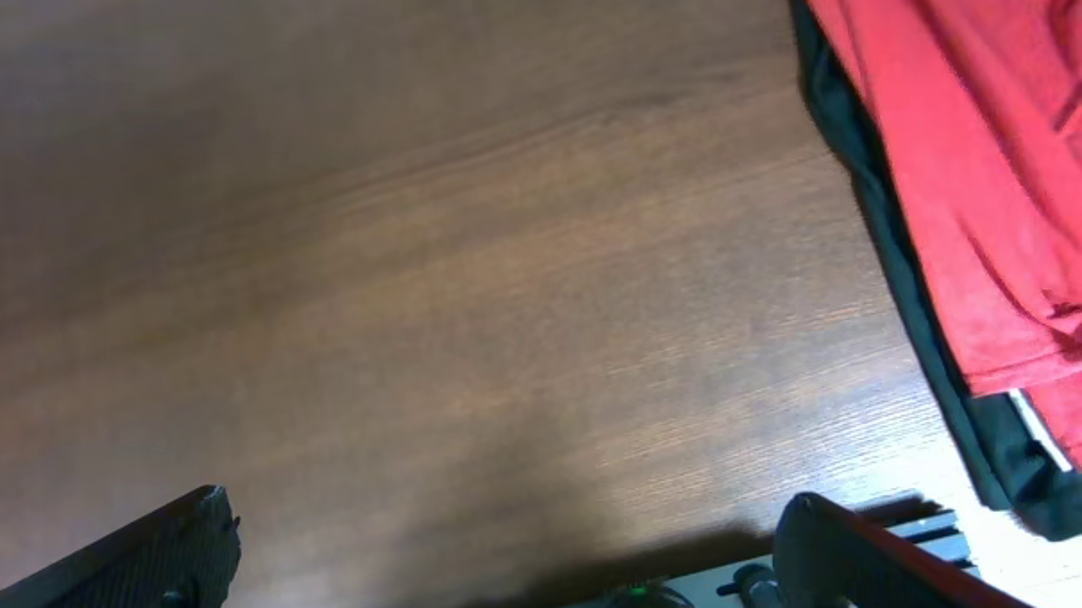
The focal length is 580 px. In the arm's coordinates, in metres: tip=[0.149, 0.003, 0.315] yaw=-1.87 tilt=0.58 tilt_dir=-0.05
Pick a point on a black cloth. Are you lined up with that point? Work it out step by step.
Black cloth: at (1020, 481)
Going straight down, the gripper lands at: (580, 414)
Offset right in the image ≈ 0.269 m
Offset up in the image ≈ -0.037 m
Image right, in the arm's axes = (cos(yaw), sin(yaw)) = (cos(-1.87), sin(-1.87)) = (-0.295, -0.956)
Image up, in the arm's axes = (-sin(yaw), cos(yaw)) = (0.956, -0.295)
Move = offset right * image right + offset up * image up = 0.269 * (-0.295, -0.956) + (-0.037) * (0.956, -0.295) = (-0.115, -0.246) m
New position = tip + move = (0.149, 0.003) + (-0.115, -0.246) = (0.034, -0.243) m
Length of the move = sqrt((-0.115)^2 + (-0.246)^2) = 0.272 m
Lined up (within 0.02 m)? 0.272 >= 0.02, so no
